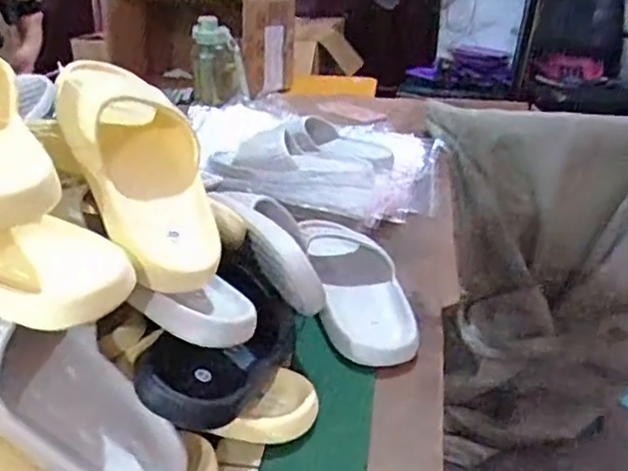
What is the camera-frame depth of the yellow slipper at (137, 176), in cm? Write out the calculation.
Edges: (95, 61), (198, 289)
Actual size across the view ~ 20.9 cm
Size in the image = sqrt((198 - 95)**2 + (289 - 61)**2) = 250 px
Focal length ~ 630 px
Distance = focal length * actual size / size in the image = 630 * 20.9 / 250 = 52.7 cm
